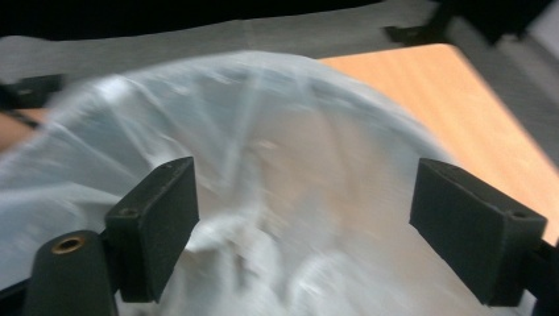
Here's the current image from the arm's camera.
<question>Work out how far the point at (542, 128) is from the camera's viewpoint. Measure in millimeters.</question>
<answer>It's 1294 millimeters away.</answer>
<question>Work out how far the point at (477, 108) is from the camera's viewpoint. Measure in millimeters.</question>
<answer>It's 518 millimeters away.</answer>
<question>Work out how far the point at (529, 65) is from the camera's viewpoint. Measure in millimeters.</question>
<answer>It's 1507 millimeters away.</answer>
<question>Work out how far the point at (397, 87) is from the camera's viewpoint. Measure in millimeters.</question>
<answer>It's 535 millimeters away.</answer>
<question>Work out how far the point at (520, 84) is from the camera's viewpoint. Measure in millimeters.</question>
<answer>It's 1431 millimeters away.</answer>
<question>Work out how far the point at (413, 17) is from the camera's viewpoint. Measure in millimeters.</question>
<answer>It's 1656 millimeters away.</answer>
